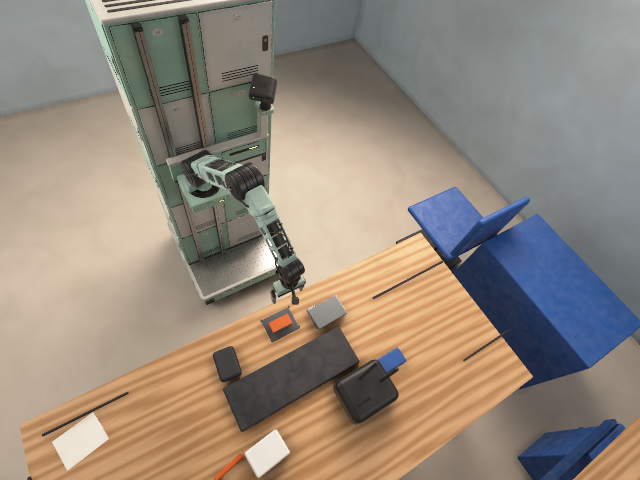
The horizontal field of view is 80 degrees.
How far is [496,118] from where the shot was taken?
10.018ft

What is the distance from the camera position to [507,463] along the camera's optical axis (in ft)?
7.283

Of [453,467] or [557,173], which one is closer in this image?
[453,467]

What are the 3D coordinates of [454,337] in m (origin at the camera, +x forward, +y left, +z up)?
(1.772, -0.625, -0.453)

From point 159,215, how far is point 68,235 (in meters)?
0.588

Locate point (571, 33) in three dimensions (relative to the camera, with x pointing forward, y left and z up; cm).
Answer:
(237.0, -156.4, 128.4)

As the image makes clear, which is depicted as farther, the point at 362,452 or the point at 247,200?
the point at 362,452

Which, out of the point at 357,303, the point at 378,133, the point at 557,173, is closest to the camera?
the point at 357,303

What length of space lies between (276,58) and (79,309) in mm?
2913

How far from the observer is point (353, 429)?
1.515 m

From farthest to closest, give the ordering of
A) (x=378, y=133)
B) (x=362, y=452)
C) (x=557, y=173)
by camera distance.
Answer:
(x=378, y=133) > (x=557, y=173) > (x=362, y=452)

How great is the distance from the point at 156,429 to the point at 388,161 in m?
2.653

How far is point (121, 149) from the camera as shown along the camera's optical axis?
3.007 meters

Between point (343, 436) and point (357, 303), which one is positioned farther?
point (357, 303)

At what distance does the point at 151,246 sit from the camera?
8.589 ft

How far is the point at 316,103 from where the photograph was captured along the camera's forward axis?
359.0cm

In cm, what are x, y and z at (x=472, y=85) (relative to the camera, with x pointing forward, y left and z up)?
(313.2, -125.3, 126.9)

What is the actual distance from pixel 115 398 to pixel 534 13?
3.213 meters

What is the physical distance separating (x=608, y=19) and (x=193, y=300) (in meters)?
2.985

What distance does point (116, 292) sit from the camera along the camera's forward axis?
242.4 cm

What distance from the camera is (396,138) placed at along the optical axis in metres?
3.493

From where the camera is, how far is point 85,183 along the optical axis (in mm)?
2804

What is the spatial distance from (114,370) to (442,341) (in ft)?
5.976
